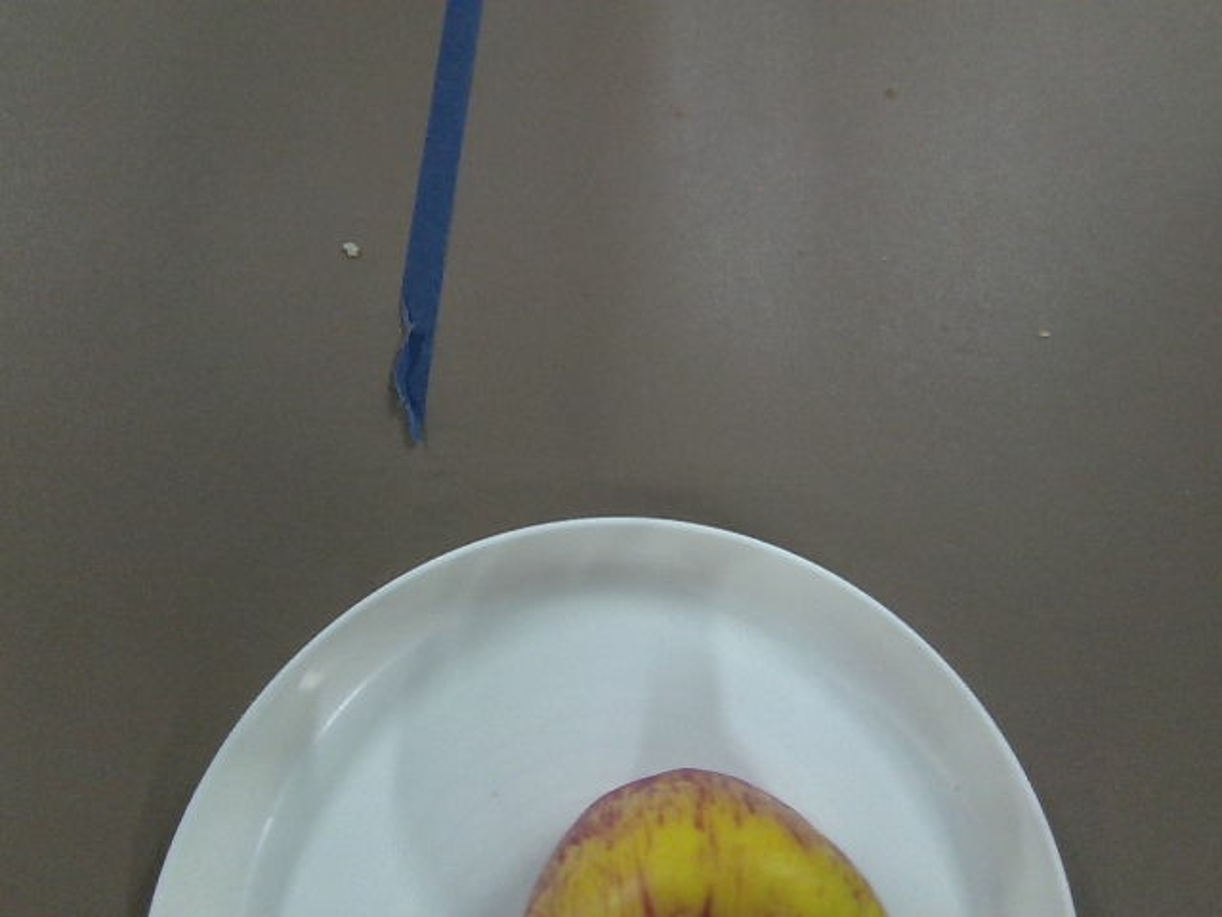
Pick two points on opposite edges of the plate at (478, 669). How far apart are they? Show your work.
True size ≈ 15.1 cm
Edge pixels: (241, 717), (990, 717)
Size in pixels = 990 − 241 = 749 px
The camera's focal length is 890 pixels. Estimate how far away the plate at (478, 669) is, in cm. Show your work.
Depth = focal length × true size ÷ size in pixels = 890 × 15.1 ÷ 749 = 17.9 cm
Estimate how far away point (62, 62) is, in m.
0.23
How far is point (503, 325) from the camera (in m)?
0.22
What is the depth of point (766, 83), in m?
0.24
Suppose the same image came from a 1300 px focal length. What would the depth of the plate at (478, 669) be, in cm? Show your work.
Depth = focal length × true size ÷ size in pixels = 1300 × 15.1 ÷ 749 = 26.2 cm
